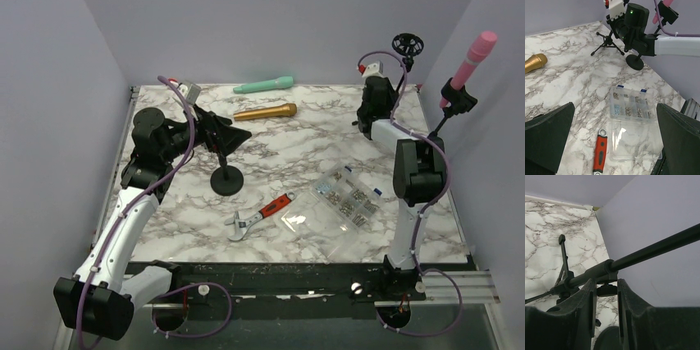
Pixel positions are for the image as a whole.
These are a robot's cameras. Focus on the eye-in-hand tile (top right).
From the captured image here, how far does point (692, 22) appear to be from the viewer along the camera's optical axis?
2.112 feet

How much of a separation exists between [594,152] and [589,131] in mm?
66

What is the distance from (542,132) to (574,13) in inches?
29.79

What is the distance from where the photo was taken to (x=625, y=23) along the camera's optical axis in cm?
45.0

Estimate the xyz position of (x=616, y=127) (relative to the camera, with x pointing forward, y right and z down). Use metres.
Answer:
(0.524, 0.014, 0.146)

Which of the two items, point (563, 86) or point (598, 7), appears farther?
point (598, 7)

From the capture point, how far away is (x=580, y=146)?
0.44 metres

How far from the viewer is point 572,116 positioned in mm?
148

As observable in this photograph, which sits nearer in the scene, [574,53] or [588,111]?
[588,111]

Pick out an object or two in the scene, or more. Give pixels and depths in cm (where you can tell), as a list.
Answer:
- wrench [600, 155]: 43.1 cm
- pink microphone [667, 2]

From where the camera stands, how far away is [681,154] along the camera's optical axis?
0.282 feet

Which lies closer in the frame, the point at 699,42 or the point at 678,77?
the point at 699,42

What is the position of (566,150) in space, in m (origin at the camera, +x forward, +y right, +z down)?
(0.417, -0.133, 0.183)

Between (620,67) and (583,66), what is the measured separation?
19.0cm

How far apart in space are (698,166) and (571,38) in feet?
2.42

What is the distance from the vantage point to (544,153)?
94 millimetres

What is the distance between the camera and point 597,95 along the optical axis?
1.880 feet

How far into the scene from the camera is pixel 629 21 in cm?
43.6
